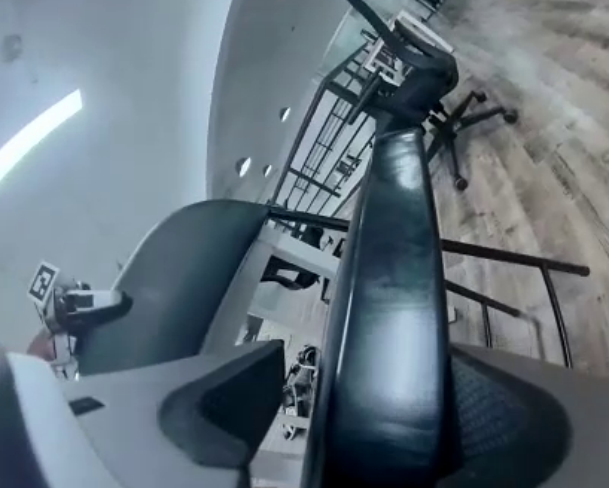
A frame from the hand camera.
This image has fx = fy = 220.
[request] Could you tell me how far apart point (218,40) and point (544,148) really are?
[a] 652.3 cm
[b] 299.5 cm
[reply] b
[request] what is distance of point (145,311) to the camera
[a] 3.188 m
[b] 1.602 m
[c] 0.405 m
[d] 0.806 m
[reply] c
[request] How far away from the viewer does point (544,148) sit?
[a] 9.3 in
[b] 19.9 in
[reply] b
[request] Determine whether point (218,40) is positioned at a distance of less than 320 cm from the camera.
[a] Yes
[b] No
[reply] a
